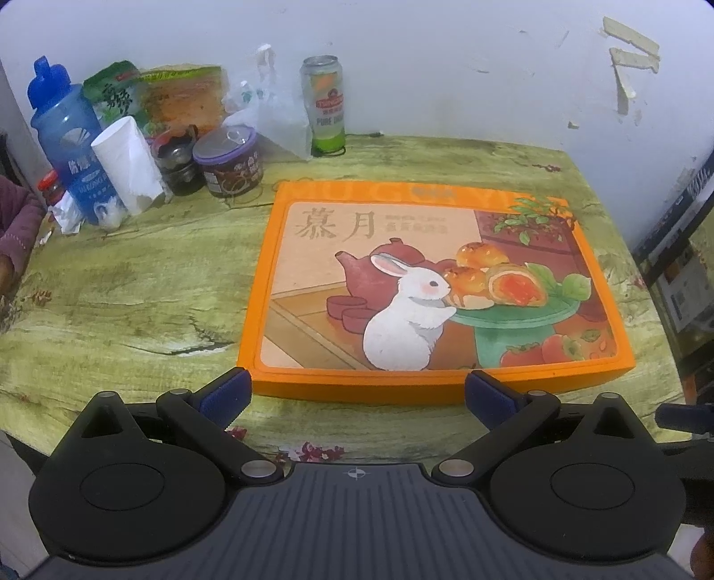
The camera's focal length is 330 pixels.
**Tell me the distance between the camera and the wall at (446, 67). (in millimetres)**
Approx. 450mm.

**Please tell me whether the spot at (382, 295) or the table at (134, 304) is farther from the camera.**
The table at (134, 304).

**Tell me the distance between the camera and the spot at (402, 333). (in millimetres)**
Approx. 285mm.

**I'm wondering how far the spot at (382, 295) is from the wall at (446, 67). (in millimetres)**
Approx. 421mm.

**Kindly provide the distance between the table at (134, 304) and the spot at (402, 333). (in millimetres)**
Approx. 348mm.

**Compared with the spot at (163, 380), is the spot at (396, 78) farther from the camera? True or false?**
True.

